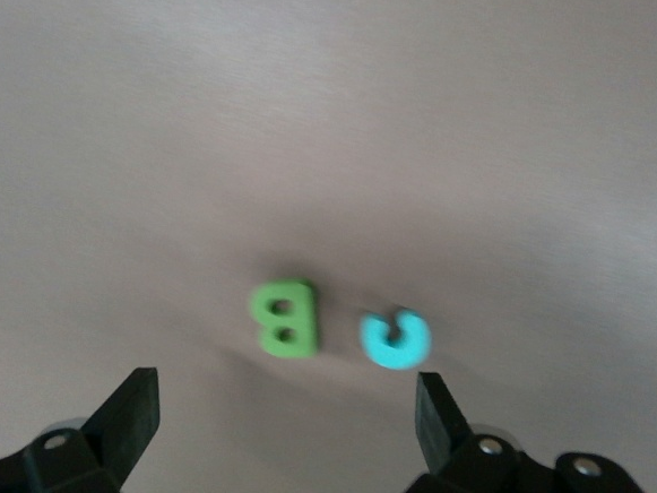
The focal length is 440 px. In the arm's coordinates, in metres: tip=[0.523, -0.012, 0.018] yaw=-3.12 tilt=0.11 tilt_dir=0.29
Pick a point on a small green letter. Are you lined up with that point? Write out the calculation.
Small green letter: pixel (283, 303)
Spot straight below the gripper: (297, 364)
Error right in the image ~ -0.004 m
Error up in the image ~ 0.029 m
Image right, in the arm's axes = (cos(yaw), sin(yaw)) = (cos(-3.12), sin(-3.12)) = (-1.000, -0.022)
Image up, in the arm's axes = (-sin(yaw), cos(yaw)) = (0.022, -1.000)
Move = error right * image right + error up * image up = -0.004 * (-1.000, -0.022) + 0.029 * (0.022, -1.000) = (0.005, -0.029) m
Goal = tip + move = (0.523, -0.012) + (0.005, -0.029) = (0.528, -0.041) m
Distance to move = sqrt(0.005**2 + (-0.029)**2) = 0.029 m
Lined up (within 0.02 m)? 0.029 >= 0.02, so no
